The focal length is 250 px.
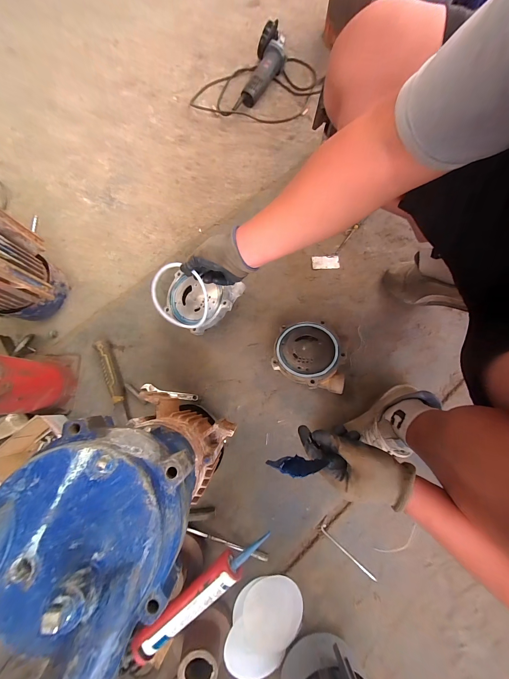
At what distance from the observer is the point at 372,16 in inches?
13.57

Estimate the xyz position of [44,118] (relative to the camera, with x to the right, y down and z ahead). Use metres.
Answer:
(-0.738, -0.775, 0.892)

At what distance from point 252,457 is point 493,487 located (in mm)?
478

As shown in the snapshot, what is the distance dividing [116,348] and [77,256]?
12.82 inches

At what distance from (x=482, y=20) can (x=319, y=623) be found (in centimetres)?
91.0

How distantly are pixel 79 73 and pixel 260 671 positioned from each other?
1846 millimetres

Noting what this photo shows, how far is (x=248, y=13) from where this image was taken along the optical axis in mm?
1051

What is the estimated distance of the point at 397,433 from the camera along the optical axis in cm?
49.8

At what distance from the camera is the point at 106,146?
0.860 meters

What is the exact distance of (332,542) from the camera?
58.9 centimetres

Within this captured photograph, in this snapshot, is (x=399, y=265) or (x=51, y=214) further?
(x=51, y=214)

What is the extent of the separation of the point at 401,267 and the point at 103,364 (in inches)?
33.10

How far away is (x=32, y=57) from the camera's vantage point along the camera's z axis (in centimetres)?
98.5

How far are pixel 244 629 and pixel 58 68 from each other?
6.004 ft

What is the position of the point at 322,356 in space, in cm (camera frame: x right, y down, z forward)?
(16.4, 4.1, 61.0)

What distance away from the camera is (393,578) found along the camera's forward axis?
58.0 cm

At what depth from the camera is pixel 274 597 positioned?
549 mm

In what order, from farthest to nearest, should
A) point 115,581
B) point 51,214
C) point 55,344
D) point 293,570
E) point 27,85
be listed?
point 27,85 → point 51,214 → point 55,344 → point 293,570 → point 115,581

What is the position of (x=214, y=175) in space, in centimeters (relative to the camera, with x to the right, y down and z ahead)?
(-13.1, -53.8, 83.3)

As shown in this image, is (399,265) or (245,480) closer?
(245,480)

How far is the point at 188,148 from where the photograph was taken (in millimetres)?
867

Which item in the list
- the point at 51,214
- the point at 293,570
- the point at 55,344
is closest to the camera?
the point at 293,570
